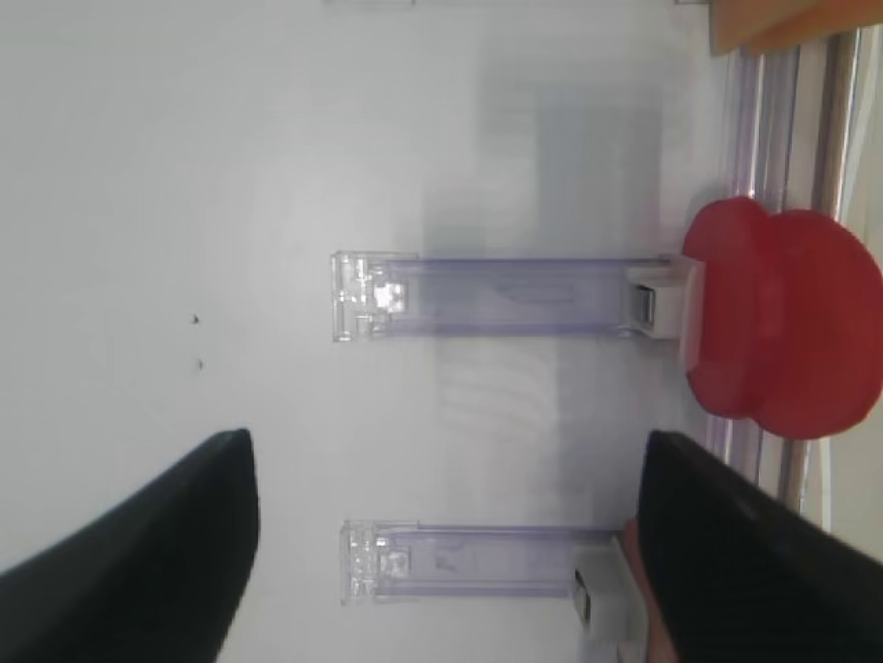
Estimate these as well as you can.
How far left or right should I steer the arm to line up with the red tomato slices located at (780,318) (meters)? 0.105 m to the right
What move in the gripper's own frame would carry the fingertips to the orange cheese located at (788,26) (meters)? 0.120 m to the right, then 0.072 m up, then 0.151 m forward
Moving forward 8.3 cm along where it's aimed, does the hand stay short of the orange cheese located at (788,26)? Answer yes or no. yes
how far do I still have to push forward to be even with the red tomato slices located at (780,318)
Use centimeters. 9.2 cm
